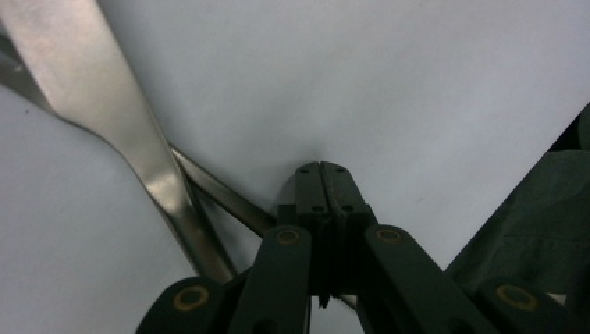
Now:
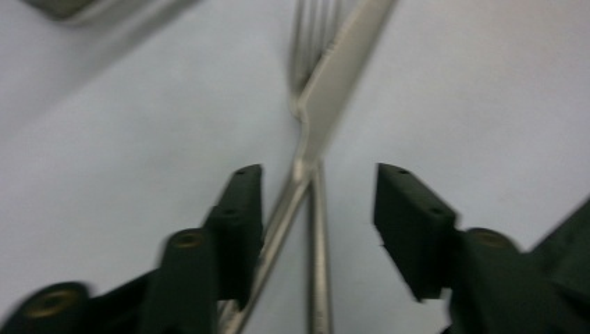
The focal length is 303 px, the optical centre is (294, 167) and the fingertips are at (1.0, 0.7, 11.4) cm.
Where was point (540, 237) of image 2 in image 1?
[471, 237]
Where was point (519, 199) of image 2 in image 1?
[443, 194]
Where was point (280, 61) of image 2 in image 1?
out of view
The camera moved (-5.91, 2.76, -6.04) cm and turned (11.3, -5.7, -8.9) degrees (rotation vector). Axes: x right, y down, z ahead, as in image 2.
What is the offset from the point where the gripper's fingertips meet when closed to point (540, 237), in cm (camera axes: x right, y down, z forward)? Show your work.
In image 1: (471, 237)
Lens distortion: small
Corrected for the turn = (471, 237) rotated by (-11.3, 5.7, 8.9) degrees = (511, 345)
Disparity in y = 345 - 237 = 108 px
Pixels from centre = 345 - 167 = 178 px
Depth = (focal length * move down - pixels from centre * move ahead) / disparity = (303 * 2.76 - 178 * (-6.04)) / 108 = (836.28 - (-1075.12)) / 108 = 1911.4 / 108 = 17.7 cm
Right of the camera ≈ 14.5 cm
Down from the camera ≈ 4.2 cm
From the fingertips = (right, down, depth) - fingertips = (14.5, 4.2, 17.7) - (1.0, 0.7, 11.4) = (13.5, 3.5, 6.3) cm
Would closing now pinch that exact spot? no
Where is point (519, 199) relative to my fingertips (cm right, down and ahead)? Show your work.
In image 1: (443, 194)
Lens distortion: small
Corrected for the turn = (443, 194) rotated by (-11.3, 5.7, 8.9) degrees = (479, 288)
Disparity in y = 288 - 199 = 89 px
Pixels from centre = 288 - 167 = 121 px
Depth = (focal length * move down - pixels from centre * move ahead) / disparity = (303 * 2.76 - 121 * (-6.04)) / 89 = (836.28 - (-730.84)) / 89 = 1567.12 / 89 = 17.6 cm
Right of the camera = (x - centre x) * depth / focal length = (519 - 294) * 17.6 / 303 = 13.1 cm
Down from the camera = (y - centre y) * depth / focal length = (199 - 167) * 17.6 / 303 = 1.9 cm
From the fingertips = (right, down, depth) - fingertips = (13.1, 1.9, 17.6) - (1.0, 0.7, 11.4) = (12.1, 1.2, 6.2) cm
Would closing now pinch that exact spot? no
